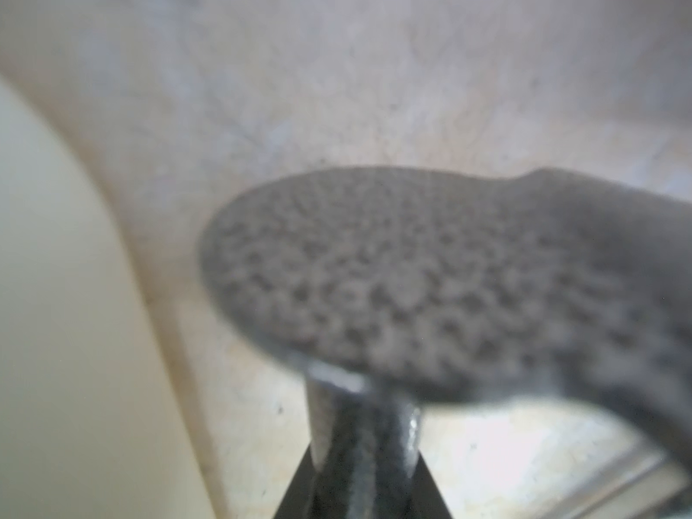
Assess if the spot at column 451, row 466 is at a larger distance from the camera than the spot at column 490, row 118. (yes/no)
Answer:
yes
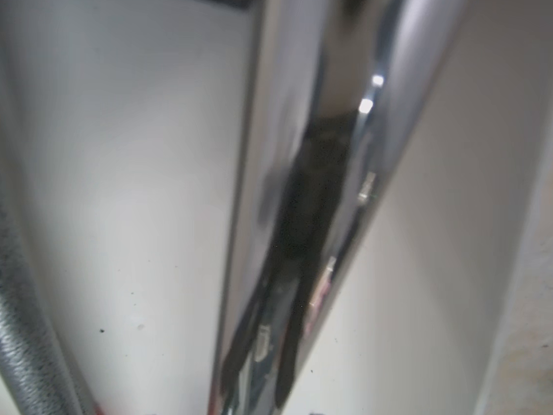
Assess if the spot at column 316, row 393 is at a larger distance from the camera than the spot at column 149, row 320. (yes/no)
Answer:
yes
